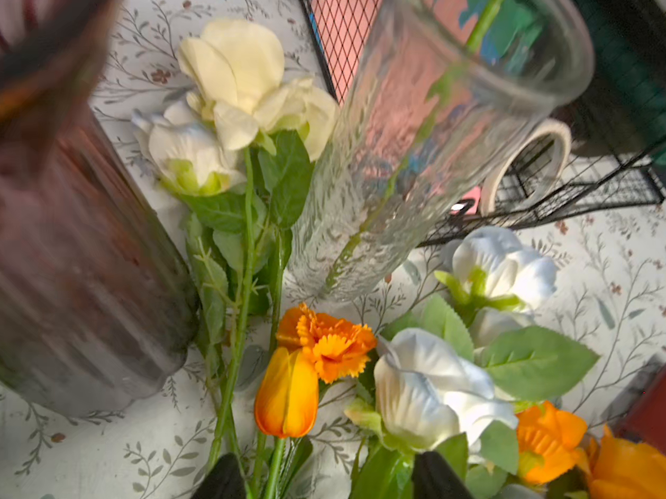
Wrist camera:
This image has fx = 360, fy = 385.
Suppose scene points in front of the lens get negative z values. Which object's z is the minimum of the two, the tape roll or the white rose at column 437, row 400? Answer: the tape roll
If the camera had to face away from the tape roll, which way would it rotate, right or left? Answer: left
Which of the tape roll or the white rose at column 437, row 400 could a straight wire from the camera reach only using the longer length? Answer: the tape roll
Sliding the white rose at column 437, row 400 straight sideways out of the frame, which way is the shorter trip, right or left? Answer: right
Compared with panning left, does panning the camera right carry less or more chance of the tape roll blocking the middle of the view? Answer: more
